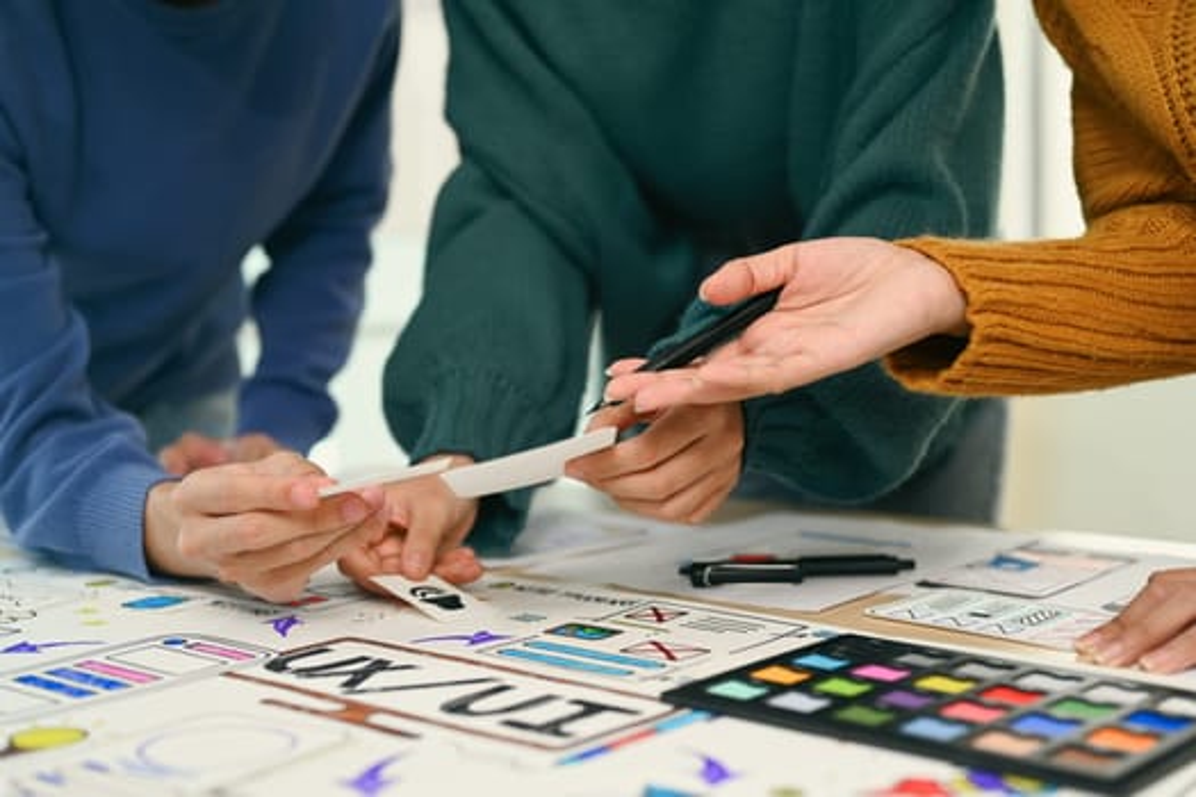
1. Which is nearer to us in this shot, the paper document seen at 527,465 or the sheet of white paper seen at 780,540?
It looks like the paper document is nearer.
2. What does the sheet of white paper seen at 780,540 measure lengthwise? No need to be exact.
Around 1ft, longest side.
3. What's the distance to the black pen seen at 793,568 from the camera position? No need to be exact.
4ft, roughly.
